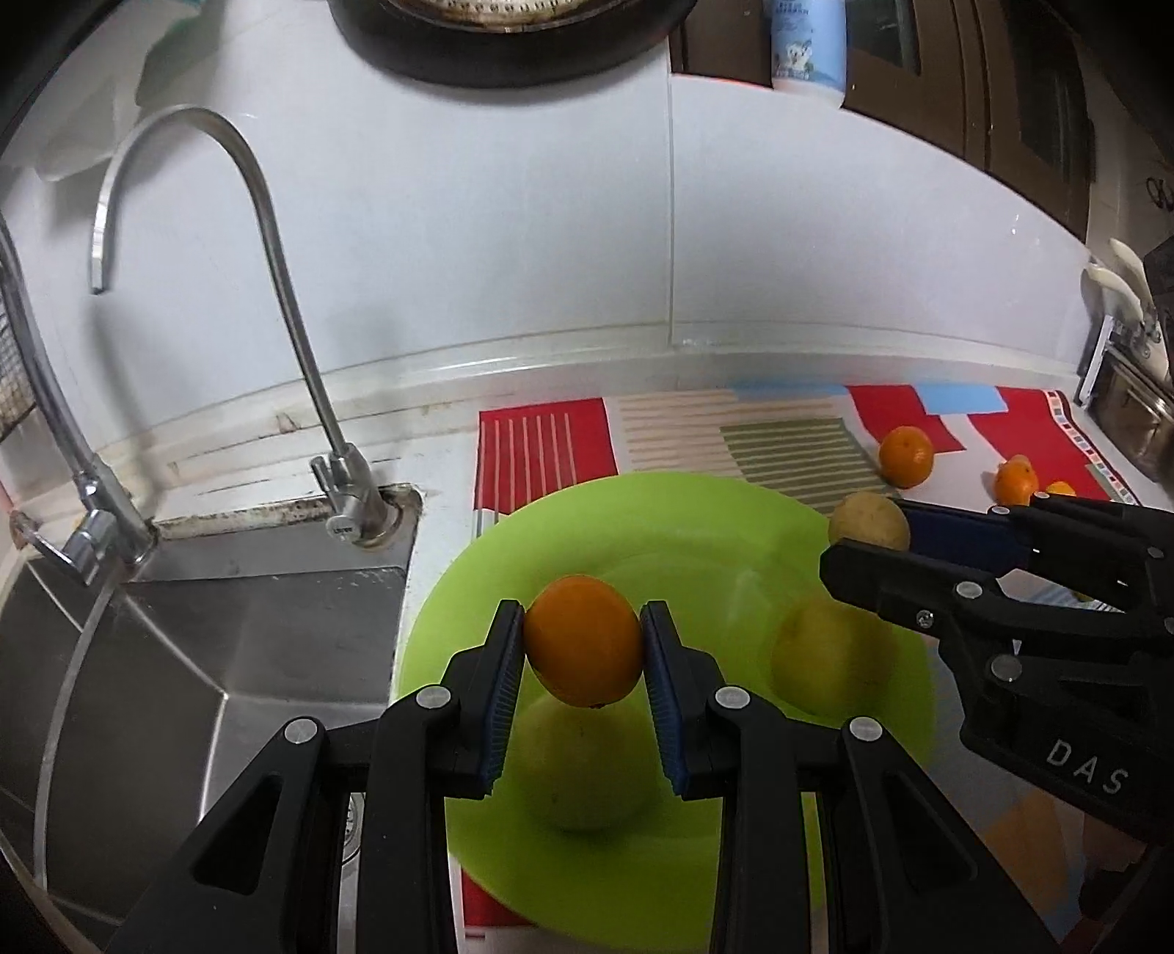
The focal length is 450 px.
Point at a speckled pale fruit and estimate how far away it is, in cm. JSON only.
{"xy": [870, 518], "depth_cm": 10.9}
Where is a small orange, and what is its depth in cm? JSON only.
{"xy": [580, 630], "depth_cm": 10.3}
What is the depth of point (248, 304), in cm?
24.4
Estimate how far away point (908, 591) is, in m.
0.089
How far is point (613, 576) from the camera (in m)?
0.211
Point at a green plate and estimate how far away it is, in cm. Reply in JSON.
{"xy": [731, 551], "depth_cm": 21.1}
